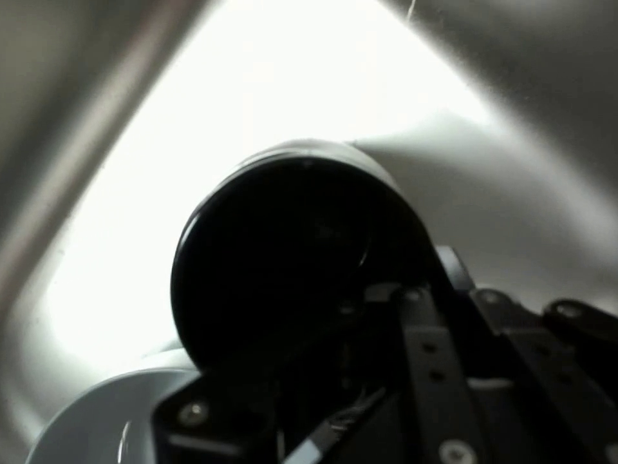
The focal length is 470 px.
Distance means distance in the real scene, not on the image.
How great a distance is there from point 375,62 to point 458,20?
0.156 feet

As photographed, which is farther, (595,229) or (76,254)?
(76,254)

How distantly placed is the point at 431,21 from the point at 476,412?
0.742 ft

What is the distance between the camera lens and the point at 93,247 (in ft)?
1.003

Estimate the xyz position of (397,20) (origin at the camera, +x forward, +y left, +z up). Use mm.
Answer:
(253, -48, 114)

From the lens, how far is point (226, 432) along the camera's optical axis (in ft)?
0.280

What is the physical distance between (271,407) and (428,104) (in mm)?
210

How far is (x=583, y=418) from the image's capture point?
2.92 inches

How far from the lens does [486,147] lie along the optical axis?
10.06 inches

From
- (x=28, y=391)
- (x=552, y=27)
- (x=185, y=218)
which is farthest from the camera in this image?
(x=28, y=391)

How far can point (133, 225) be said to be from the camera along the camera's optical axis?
29.9cm

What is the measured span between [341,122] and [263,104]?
1.82 inches

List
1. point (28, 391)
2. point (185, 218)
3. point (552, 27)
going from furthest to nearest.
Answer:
point (28, 391) > point (185, 218) > point (552, 27)

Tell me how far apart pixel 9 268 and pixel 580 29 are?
36.5cm

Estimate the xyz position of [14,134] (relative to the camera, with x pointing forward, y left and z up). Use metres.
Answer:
(0.293, 0.177, 0.059)

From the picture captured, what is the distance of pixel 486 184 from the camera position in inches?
10.17

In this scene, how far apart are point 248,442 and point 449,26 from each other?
234mm

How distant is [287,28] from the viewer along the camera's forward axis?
264mm

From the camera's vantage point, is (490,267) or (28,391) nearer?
(490,267)

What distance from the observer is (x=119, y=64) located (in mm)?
283

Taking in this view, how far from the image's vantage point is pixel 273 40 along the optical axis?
26.7cm

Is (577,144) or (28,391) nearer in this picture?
(577,144)

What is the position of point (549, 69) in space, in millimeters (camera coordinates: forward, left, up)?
(242, -126, 85)
